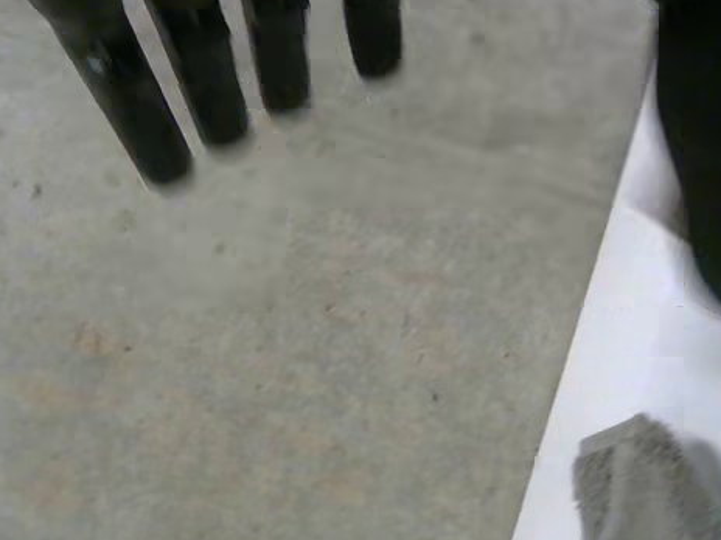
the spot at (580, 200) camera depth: 52.0 centimetres
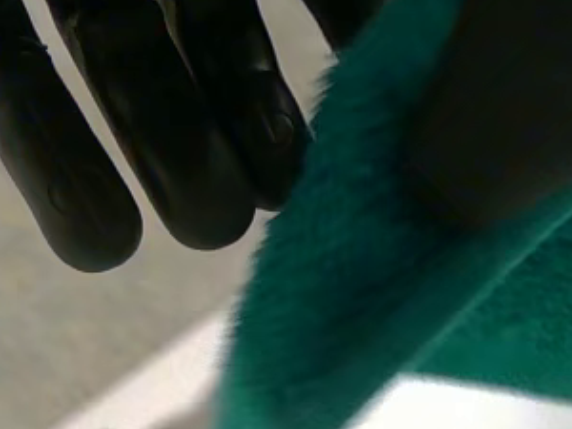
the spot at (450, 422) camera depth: 37.2 centimetres
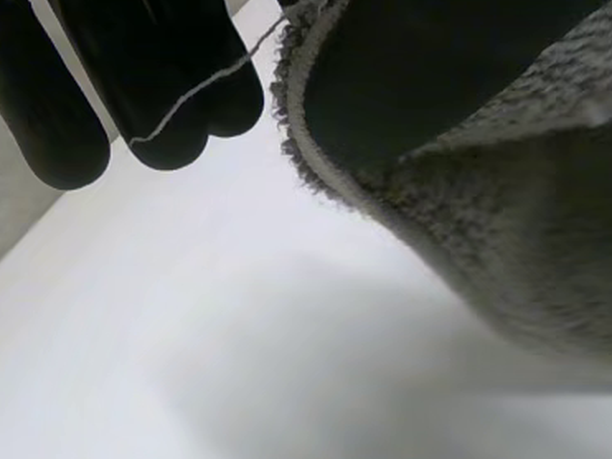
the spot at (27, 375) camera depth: 40.5 centimetres
